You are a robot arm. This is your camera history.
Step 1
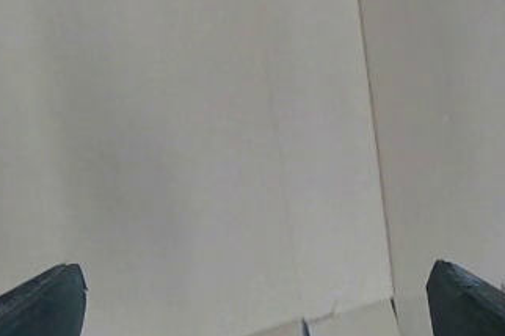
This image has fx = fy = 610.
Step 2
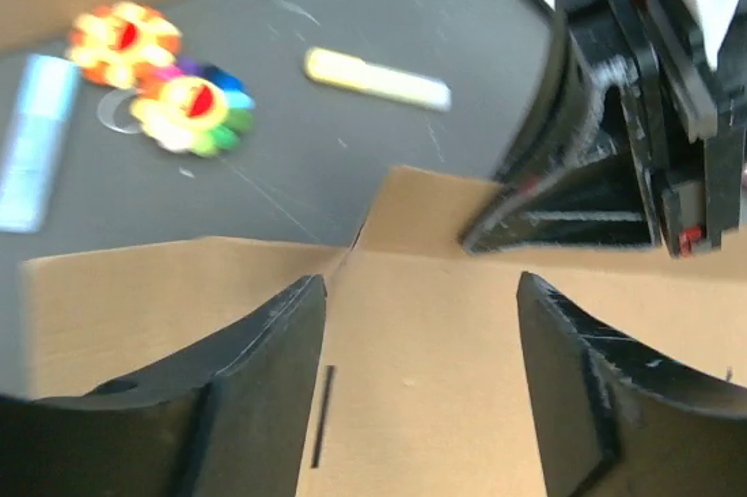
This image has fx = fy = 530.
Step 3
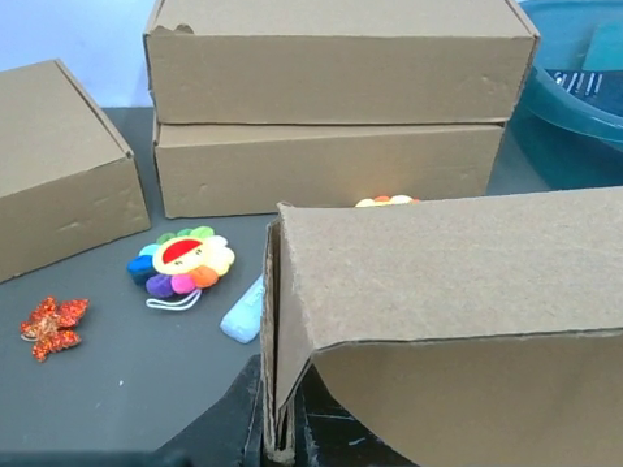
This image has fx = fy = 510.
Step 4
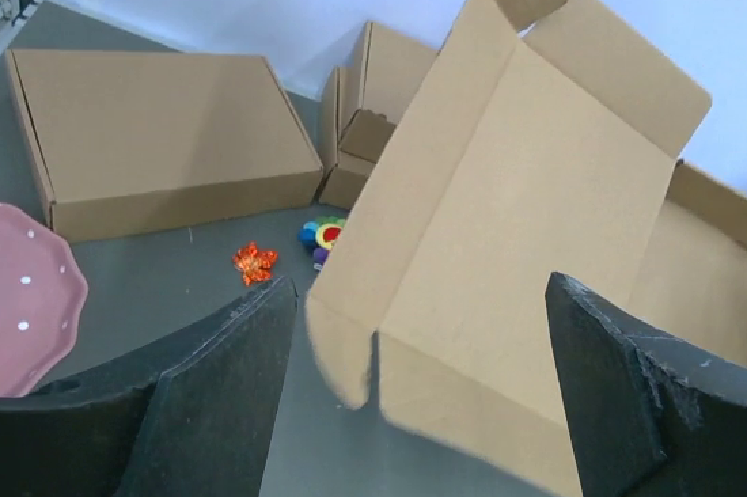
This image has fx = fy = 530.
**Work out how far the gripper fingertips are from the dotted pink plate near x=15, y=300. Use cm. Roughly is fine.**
43 centimeters

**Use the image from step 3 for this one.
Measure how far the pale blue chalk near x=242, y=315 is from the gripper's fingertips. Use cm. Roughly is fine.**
17 centimeters

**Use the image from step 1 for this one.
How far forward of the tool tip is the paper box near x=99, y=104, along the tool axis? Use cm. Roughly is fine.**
14 centimeters

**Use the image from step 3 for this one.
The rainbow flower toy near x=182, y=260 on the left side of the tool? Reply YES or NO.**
YES

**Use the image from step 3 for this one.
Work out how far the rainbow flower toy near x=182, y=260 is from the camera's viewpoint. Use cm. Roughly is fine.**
34 centimeters

